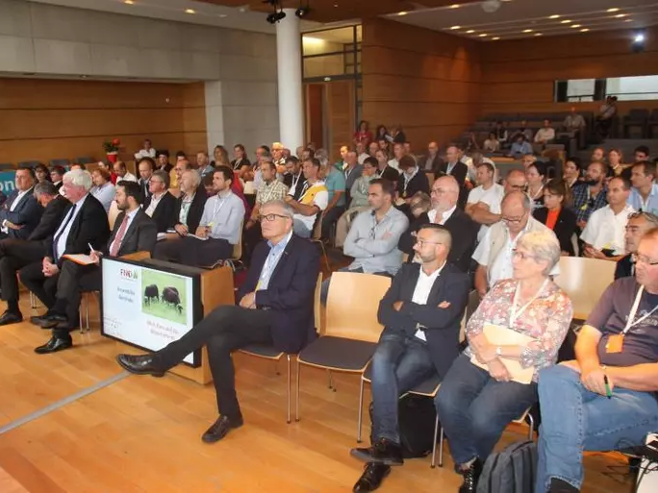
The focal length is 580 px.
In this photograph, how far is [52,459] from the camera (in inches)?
121

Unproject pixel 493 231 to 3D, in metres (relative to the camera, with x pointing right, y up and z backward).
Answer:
(1.09, 0.10, -3.81)

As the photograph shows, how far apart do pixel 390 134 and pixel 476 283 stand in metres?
9.49

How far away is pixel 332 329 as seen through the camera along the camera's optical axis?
3.52 m

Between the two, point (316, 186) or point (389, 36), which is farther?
point (389, 36)

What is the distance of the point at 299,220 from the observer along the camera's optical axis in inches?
231

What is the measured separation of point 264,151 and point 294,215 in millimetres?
3059

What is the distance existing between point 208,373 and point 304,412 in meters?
0.78

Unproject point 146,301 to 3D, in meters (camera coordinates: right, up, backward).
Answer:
(-1.23, -0.37, -3.93)

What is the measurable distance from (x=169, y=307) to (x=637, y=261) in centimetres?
272

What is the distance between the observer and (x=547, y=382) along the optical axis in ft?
7.88

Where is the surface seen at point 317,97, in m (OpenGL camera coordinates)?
(-0.29, 3.96, -15.41)

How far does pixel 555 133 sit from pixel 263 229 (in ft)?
42.7

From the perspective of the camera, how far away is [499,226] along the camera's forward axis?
3783 millimetres

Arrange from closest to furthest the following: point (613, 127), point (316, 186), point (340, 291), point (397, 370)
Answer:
1. point (397, 370)
2. point (340, 291)
3. point (316, 186)
4. point (613, 127)

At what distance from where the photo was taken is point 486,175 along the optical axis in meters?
5.34

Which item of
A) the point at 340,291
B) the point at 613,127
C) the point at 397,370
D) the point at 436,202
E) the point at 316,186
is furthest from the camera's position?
the point at 613,127

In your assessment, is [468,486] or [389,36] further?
[389,36]

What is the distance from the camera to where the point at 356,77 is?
13421 millimetres

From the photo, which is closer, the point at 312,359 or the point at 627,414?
the point at 627,414

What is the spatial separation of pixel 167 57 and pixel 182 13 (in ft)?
3.95

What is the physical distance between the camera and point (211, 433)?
3.19m

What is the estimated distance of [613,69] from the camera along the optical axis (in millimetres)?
15955
